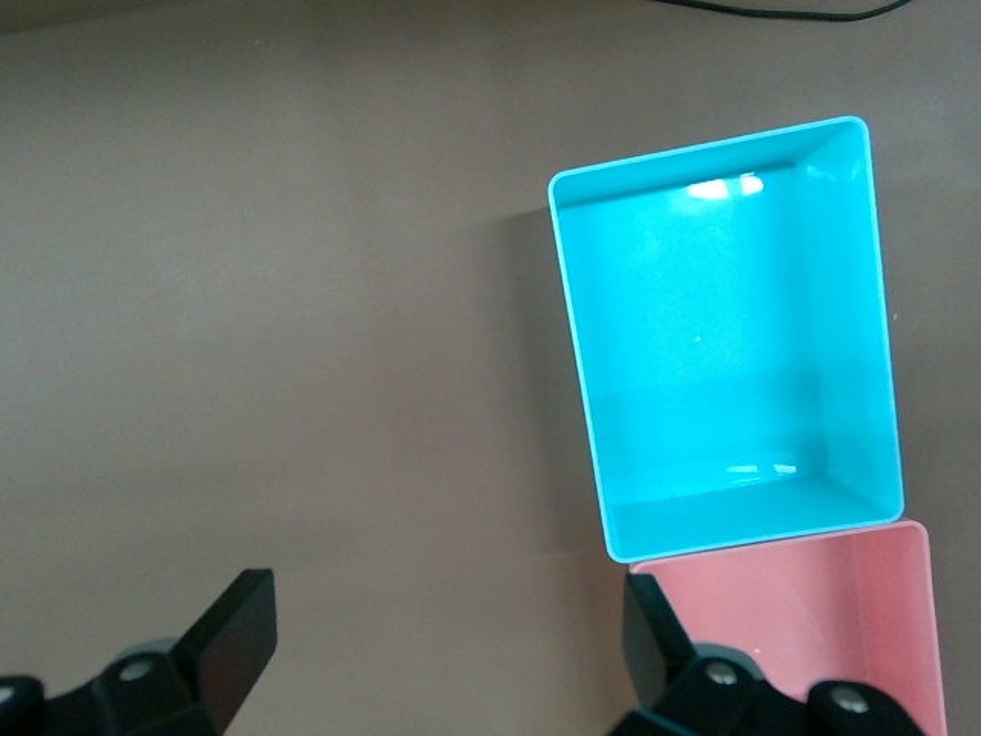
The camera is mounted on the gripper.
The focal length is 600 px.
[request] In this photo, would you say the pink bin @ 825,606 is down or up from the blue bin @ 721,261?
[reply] Down.
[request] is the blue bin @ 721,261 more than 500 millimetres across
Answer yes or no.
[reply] No.
